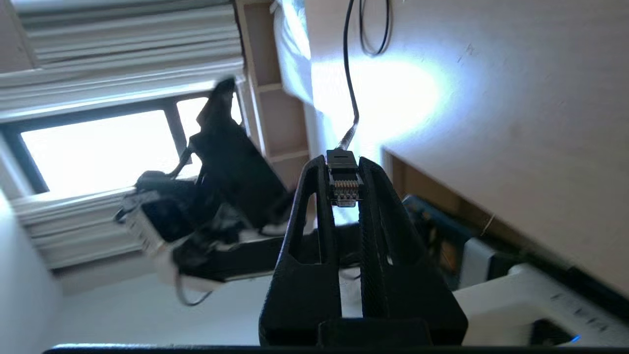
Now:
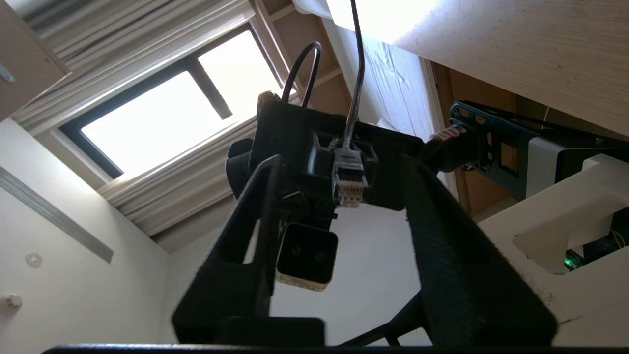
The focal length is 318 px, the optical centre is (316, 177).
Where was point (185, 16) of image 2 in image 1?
[178, 63]
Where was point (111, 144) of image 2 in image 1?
[50, 157]
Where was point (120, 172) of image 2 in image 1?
[45, 189]
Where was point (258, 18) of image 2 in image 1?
[247, 86]
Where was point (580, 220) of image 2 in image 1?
[503, 320]
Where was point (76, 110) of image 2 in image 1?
[27, 113]
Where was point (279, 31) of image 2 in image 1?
[262, 103]
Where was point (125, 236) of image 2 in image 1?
[18, 262]
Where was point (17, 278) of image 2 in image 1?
out of view
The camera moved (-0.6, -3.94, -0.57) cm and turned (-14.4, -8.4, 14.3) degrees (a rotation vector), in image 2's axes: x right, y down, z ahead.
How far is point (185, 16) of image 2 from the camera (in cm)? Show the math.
In image 1: (178, 63)
Lens distortion: small
With the camera's turn undone = (178, 63) rotated by (14.4, 8.4, -14.3) degrees = (183, 9)
Disparity in y = 9 − 16 = -7 px, too small to triangulate
Depth by eye ≈ 209.7 cm
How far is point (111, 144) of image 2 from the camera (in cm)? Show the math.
In image 1: (50, 157)
Lens distortion: small
With the camera's turn undone = (50, 157) rotated by (14.4, 8.4, -14.3) degrees = (110, 138)
Disparity in y = 138 − 144 = -6 px, too small to triangulate
Depth by eye ≈ 263.7 cm
